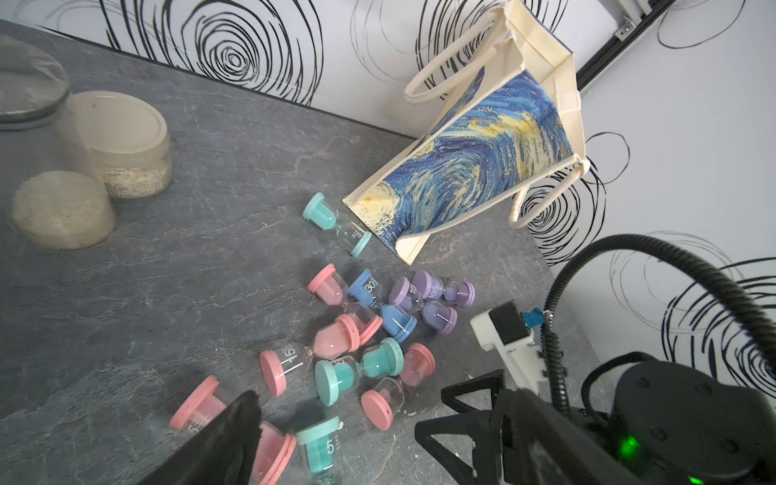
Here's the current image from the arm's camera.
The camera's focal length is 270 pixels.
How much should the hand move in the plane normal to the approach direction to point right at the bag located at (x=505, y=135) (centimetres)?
Right by 15.1 centimetres, then up by 4.9 centimetres.
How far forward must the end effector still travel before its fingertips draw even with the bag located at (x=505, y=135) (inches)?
11.8 inches.
